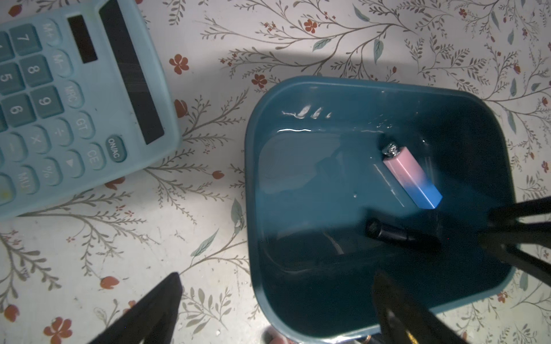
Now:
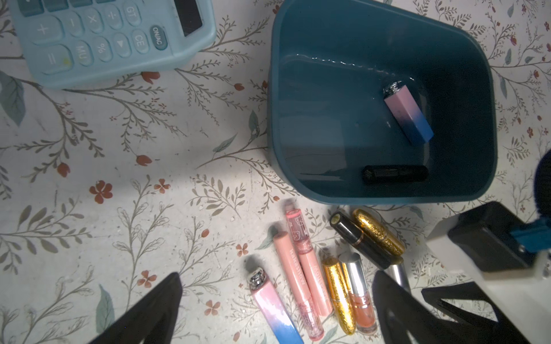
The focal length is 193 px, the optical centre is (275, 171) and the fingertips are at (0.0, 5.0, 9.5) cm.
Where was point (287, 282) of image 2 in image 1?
out of view
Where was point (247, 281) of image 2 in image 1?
out of view
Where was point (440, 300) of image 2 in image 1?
out of view
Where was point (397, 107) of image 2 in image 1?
[398, 171]
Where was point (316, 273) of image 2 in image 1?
out of view
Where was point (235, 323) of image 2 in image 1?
out of view
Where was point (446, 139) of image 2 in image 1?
[457, 199]
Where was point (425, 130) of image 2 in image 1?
[431, 195]
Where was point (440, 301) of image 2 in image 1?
out of view
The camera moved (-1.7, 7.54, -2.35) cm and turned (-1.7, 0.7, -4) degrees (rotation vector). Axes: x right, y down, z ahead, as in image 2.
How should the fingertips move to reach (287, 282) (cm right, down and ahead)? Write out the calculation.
Same point in image 1: out of view, so can't triangulate
Estimated depth ≈ 20.0 cm
Right of the camera ≈ 1.3 cm
Down from the camera ≈ 10.7 cm
Offset = (right, down, depth) − fingertips = (1.3, 10.7, 20.0) − (0.0, 5.0, 9.5) = (1.3, 5.7, 10.5) cm
Between the fingers? no
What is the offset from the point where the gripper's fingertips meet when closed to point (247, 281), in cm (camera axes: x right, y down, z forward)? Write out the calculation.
Same point in image 1: out of view, so can't triangulate
Estimated depth ≈ 17.9 cm
Right of the camera ≈ -2.6 cm
Down from the camera ≈ 9.5 cm
Offset = (right, down, depth) − fingertips = (-2.6, 9.5, 17.9) − (0.0, 5.0, 9.5) = (-2.6, 4.5, 8.4) cm
Between the fingers? no
